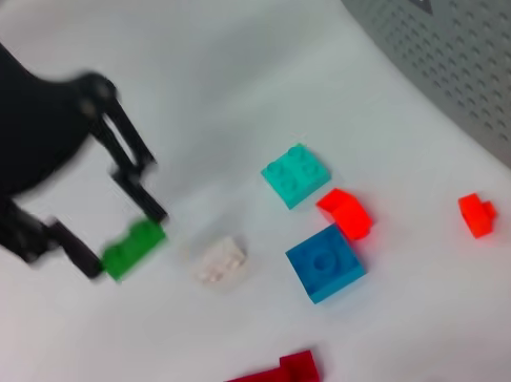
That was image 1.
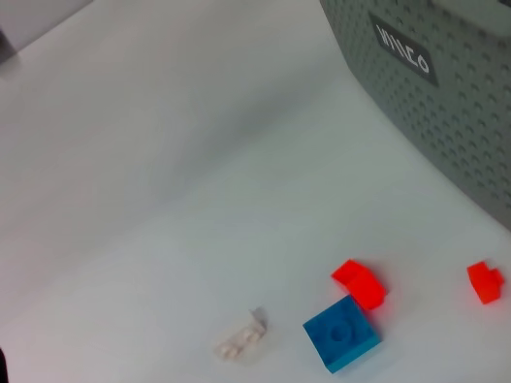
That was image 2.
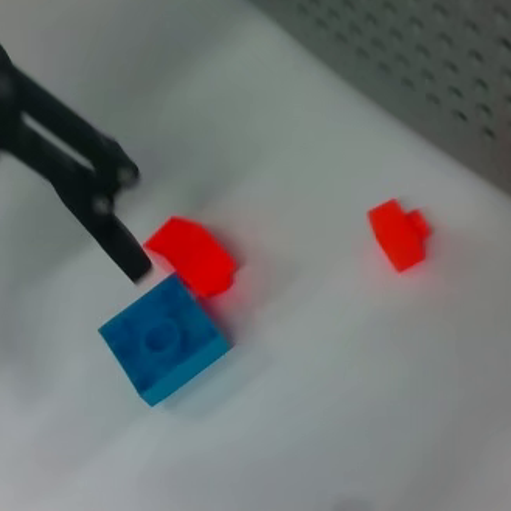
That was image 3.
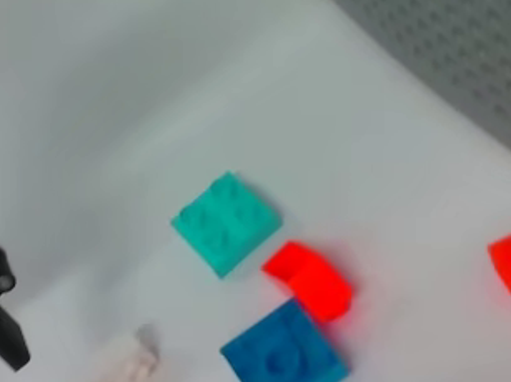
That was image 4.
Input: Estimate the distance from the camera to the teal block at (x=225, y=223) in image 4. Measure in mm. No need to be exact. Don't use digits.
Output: three hundred eighty-two millimetres
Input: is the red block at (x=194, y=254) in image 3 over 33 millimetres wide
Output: no
